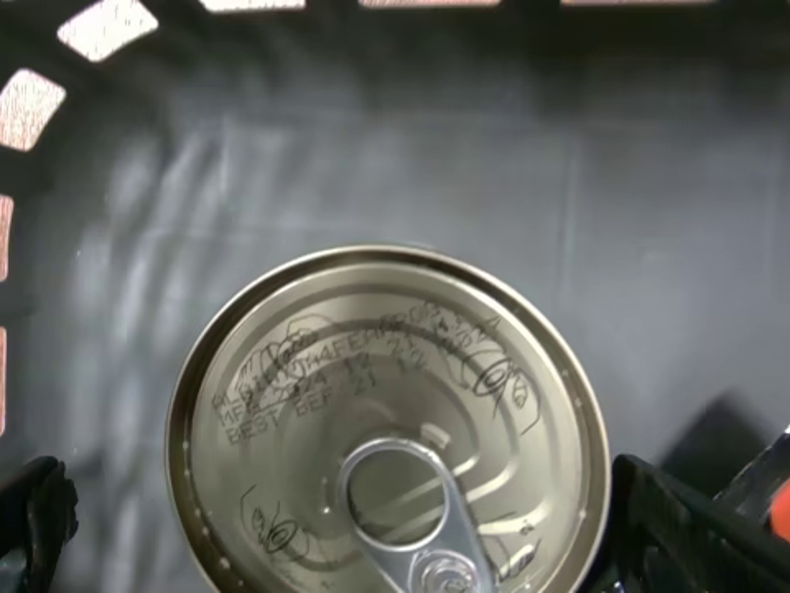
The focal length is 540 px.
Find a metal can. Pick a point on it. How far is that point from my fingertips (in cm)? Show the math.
Where the fingertips would meet: pixel (333, 487), depth ≈ 9.5 cm
Metal can: pixel (376, 345), depth ≈ 9.2 cm
Forward = object depth − fingertip depth = 9.2 − 9.5 = -0.3 cm
Right of the fingertips ≈ 0.7 cm
Down from the fingertips ≈ -2.6 cm
Total distance = √(forward² + right² + down²) = √((-0.3)² + 0.7² + (-2.6)²) = 2.7 cm
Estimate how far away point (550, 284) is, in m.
0.116
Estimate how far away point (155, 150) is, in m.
0.127
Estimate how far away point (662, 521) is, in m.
0.078
